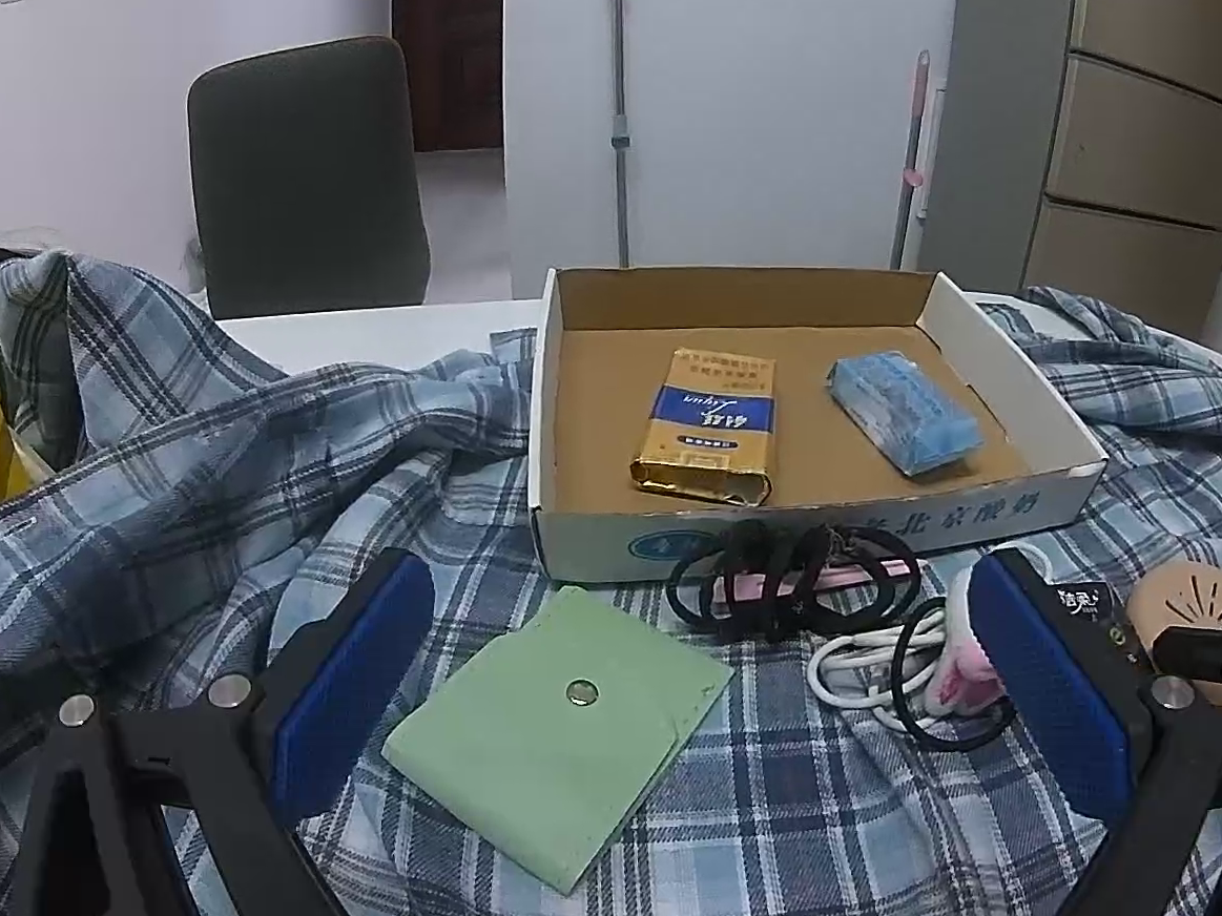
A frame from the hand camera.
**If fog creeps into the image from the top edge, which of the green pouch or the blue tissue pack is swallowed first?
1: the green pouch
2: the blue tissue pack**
2

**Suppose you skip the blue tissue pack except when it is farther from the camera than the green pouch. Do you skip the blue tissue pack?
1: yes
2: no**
2

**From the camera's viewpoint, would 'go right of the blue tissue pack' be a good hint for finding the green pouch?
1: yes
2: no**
2

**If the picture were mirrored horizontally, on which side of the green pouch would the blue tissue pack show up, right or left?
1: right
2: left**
2

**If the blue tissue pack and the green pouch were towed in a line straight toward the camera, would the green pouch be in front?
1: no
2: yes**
2

